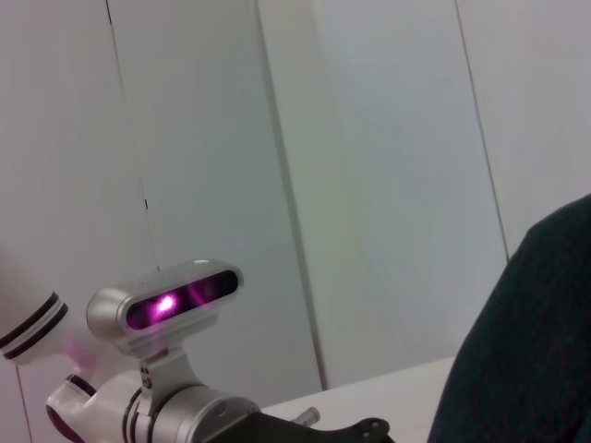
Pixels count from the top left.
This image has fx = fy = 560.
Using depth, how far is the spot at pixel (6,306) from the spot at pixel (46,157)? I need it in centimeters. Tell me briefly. That's roughly 88 centimeters.
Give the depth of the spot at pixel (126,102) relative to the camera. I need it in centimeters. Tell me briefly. The camera is 126 centimeters from the spot at pixel (126,102).
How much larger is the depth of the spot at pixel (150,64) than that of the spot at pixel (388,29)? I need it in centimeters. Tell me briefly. Around 49 centimeters, I think.
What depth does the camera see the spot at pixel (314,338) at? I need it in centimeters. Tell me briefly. 134 centimeters or so.
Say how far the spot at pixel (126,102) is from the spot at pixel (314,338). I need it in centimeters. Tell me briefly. Best guess: 69 centimeters.
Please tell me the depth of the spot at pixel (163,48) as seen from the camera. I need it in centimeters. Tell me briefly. 129 centimeters, roughly.
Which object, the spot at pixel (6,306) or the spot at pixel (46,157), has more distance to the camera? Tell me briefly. The spot at pixel (46,157) lies farther out.
